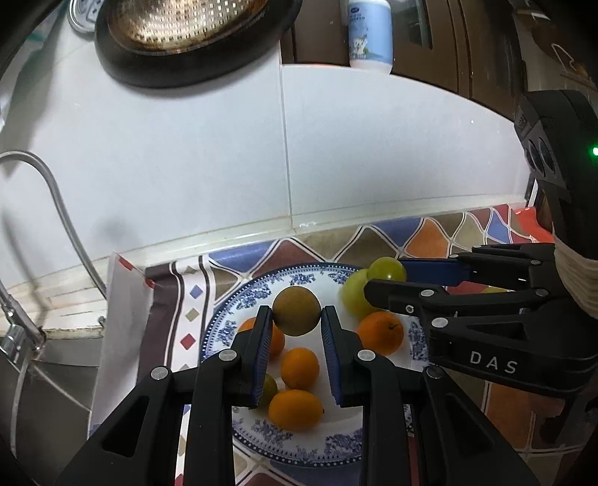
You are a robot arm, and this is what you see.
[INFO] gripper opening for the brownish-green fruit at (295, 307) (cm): 2.4
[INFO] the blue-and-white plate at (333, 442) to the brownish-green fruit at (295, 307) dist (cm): 10.9
